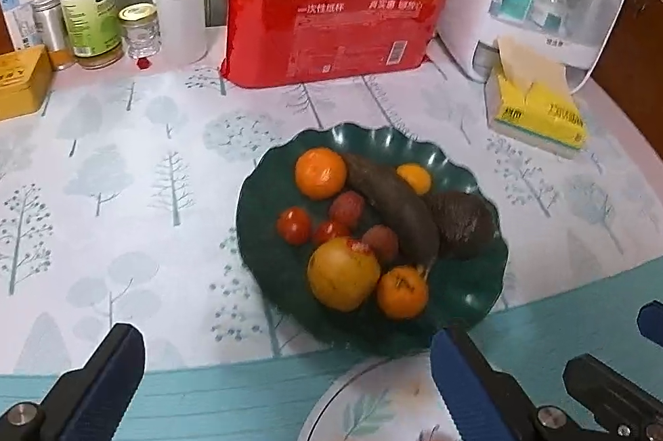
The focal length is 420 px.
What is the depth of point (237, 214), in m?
0.34
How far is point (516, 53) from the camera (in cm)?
44.2
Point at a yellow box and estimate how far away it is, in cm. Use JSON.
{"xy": [5, 86], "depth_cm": 41.8}
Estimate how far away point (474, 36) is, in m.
0.48
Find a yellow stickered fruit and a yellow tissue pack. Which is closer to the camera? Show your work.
Yellow stickered fruit: at (343, 269), depth ≈ 28.6 cm
Yellow tissue pack: at (527, 98), depth ≈ 43.6 cm
Depths: 28.6 < 43.6
Closer to the camera: yellow stickered fruit
